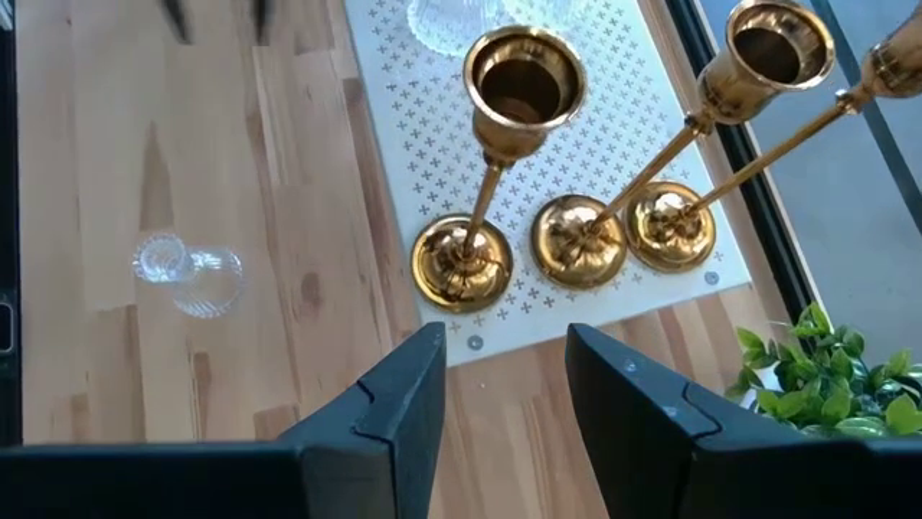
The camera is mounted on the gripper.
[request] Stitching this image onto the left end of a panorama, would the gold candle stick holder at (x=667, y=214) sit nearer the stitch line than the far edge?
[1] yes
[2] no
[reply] [1]
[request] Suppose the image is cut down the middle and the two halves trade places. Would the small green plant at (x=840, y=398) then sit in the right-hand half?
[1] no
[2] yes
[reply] [1]
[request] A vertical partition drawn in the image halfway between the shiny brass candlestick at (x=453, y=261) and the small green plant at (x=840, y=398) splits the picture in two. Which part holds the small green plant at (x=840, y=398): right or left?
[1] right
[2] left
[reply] [1]
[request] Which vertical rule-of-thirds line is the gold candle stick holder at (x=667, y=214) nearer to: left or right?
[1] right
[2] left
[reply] [1]
